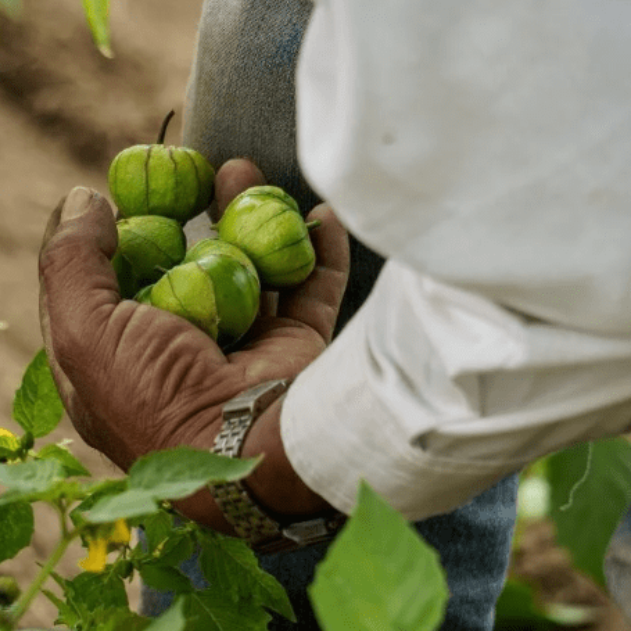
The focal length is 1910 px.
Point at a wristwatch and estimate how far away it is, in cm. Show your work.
Location: (239, 494)
Endpoints: (233, 397), (284, 551)
Size in pixels = sqrt((284 - 233)^2 + (551 - 397)^2) = 162 px
Actual size: about 7.0 cm
Distance = focal length * actual size / size in pixels = 1910 * 7.0 / 162 = 82.5 cm
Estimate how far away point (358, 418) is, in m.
0.755
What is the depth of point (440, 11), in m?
0.665
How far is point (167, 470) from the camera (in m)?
0.659
